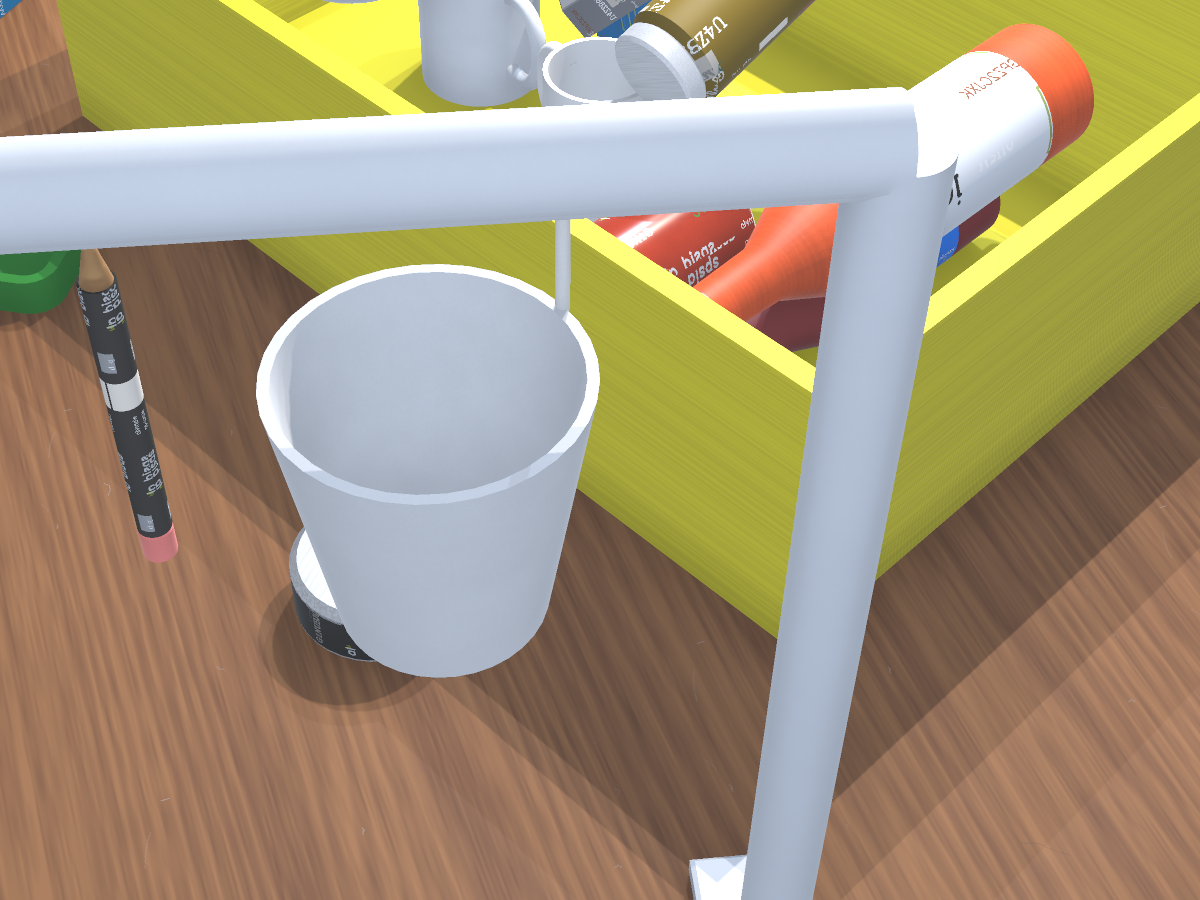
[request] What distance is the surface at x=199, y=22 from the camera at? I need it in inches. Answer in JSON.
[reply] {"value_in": 39.7}
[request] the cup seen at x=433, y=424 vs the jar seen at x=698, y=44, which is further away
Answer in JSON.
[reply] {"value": "jar"}
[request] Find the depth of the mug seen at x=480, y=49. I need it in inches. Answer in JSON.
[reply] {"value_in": 45.9}
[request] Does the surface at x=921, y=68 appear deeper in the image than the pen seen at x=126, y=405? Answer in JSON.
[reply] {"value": true}
